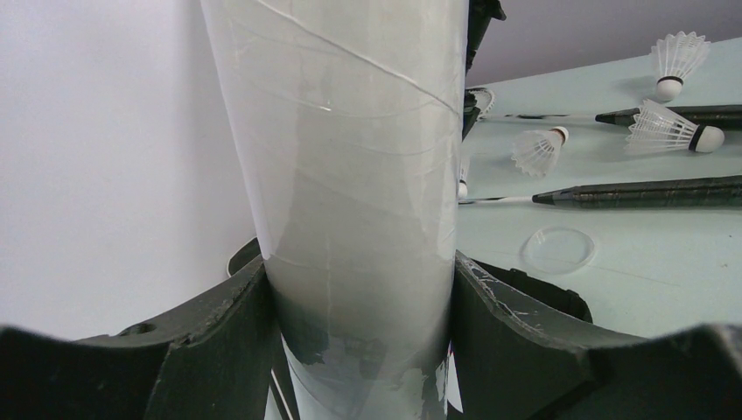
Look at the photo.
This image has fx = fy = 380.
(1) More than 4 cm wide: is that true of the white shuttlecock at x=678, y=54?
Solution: yes
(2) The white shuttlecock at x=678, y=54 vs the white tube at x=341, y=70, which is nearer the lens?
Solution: the white tube
